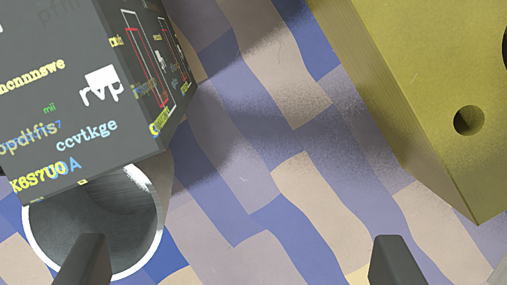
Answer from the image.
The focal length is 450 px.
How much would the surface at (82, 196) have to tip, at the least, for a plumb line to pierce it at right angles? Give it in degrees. 87
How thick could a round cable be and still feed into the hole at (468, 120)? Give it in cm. 0.9
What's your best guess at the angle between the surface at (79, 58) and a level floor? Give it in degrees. 0
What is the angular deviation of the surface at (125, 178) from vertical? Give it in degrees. 90
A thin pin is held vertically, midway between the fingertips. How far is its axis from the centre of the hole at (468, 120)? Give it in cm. 7.2
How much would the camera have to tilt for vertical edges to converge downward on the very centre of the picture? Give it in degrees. 14
